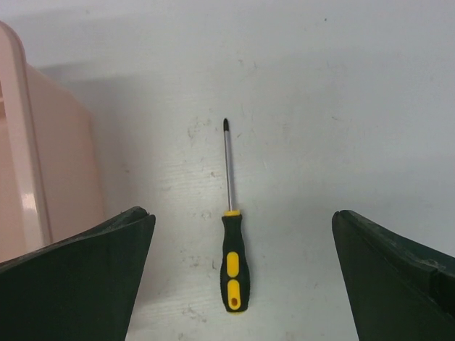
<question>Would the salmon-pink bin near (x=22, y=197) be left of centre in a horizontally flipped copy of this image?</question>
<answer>no</answer>
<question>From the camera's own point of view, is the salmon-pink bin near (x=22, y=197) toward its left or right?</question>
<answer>left</answer>
